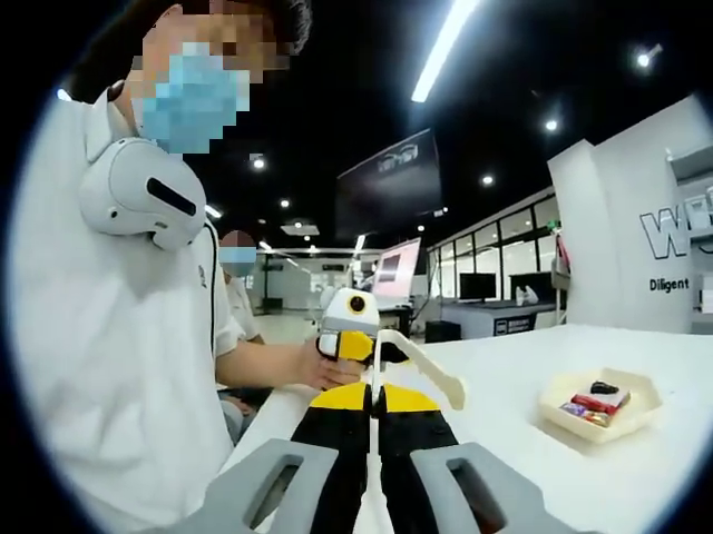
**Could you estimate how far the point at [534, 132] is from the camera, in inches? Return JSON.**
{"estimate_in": 73.7}

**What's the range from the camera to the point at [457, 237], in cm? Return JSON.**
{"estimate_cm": 508.9}

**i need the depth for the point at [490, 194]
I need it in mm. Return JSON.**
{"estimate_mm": 3648}

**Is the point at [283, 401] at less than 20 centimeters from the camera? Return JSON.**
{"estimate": false}

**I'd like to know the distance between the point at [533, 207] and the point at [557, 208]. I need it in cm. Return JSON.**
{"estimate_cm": 56.2}

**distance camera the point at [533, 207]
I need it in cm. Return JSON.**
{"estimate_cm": 311.1}

